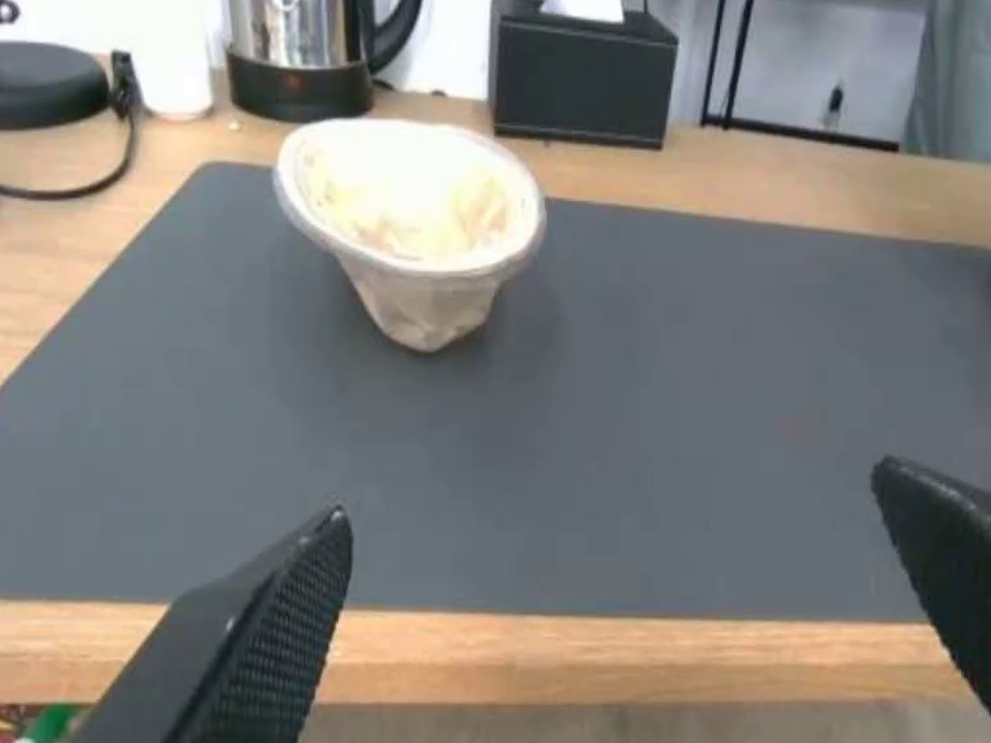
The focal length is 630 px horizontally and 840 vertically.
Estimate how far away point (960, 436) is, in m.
0.387
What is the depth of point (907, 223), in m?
0.650
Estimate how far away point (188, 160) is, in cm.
54.2
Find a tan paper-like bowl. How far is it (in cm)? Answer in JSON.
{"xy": [424, 301], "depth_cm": 33.9}
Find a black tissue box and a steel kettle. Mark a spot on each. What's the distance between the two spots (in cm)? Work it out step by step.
Black tissue box: pixel (567, 78), depth ≈ 68.0 cm
Steel kettle: pixel (308, 46), depth ≈ 61.8 cm
Gap in the image plane ≈ 25.8 cm
Depth gap = 68.0 − 61.8 = 6.2 cm
Straight-line distance = √(gap in the image plane² + depth gap²) = √(25.8² + 6.2²) = 26.5 cm
